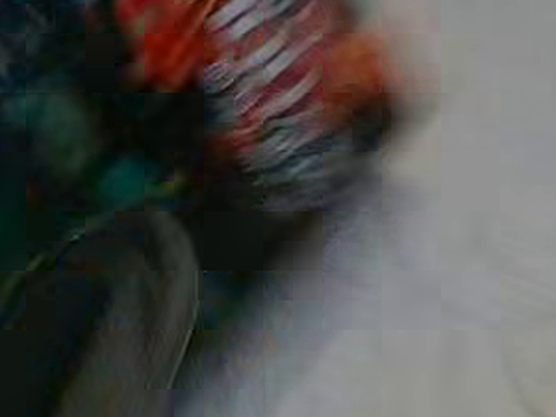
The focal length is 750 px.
- Point column 304, row 136 — depth (cm)?
- I'd say 27.5cm.
- how far is point column 252, row 330 from point column 258, row 319 in real life
(in cm)
- Close to 0.6cm.
- Please report the distance between the lens and point column 477, row 19. (in cm)
- Its depth is about 49.9cm.
- From the viewpoint of this shot, is point column 252, row 330 under 20cm away? Reply YES or NO.
- NO
- If I'm looking through this camera, how far away is point column 516, row 293 (cm)?
- Point column 516, row 293 sits about 30.8cm away.
- So how far away from us is point column 464, row 321 in this picture (cm)?
- Close to 29.8cm.
- Tell me how far into the scene point column 258, row 319 sits, measured from the camera. (in cm)
- Around 30.2cm.
- Camera distance of point column 12, row 380 (cm)?
- Depth: 6.8cm.
